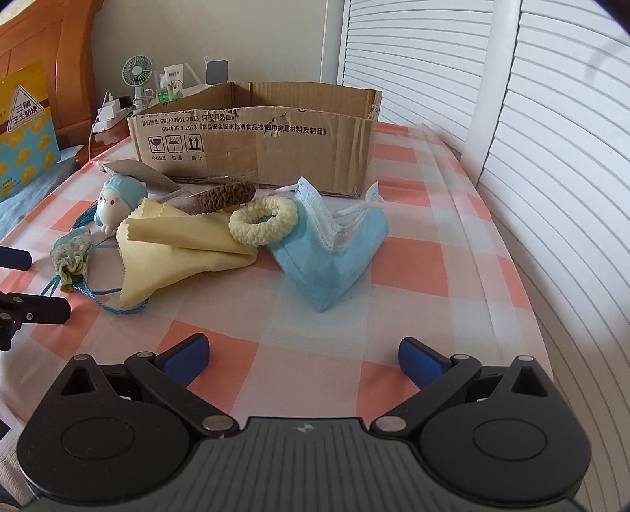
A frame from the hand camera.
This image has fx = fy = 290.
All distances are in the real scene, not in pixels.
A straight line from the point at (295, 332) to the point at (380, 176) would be 0.218 m long.
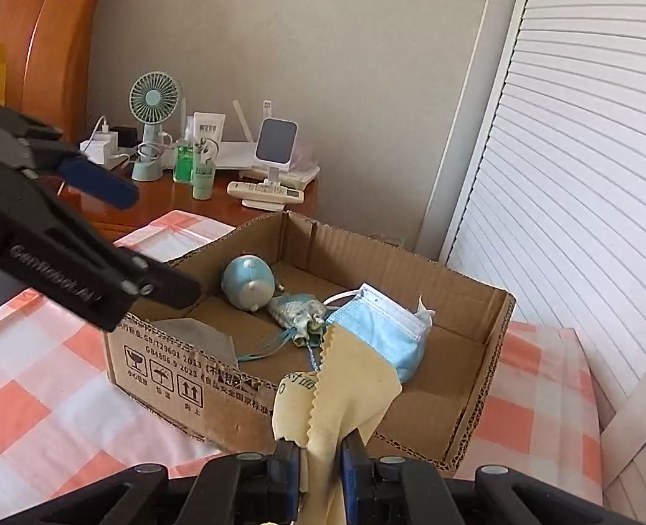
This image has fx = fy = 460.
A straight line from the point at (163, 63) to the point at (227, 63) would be 0.149 m long.
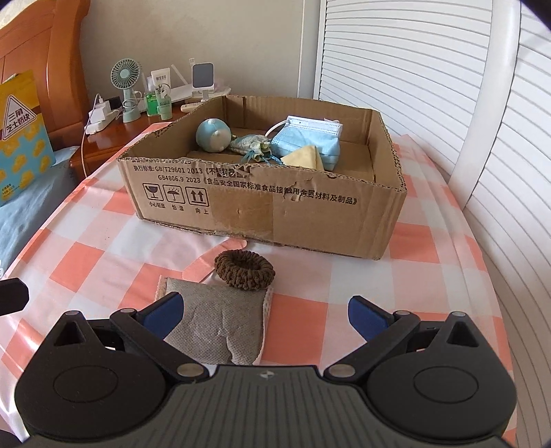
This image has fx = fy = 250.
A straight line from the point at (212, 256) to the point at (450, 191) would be 0.350 m long.
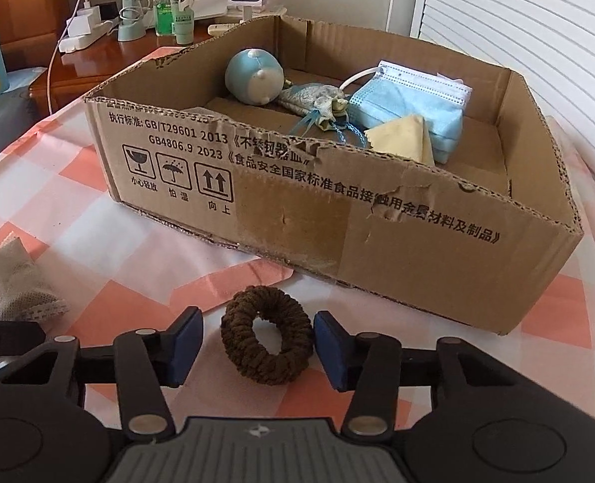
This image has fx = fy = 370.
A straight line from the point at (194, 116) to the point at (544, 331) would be 0.219 m long.
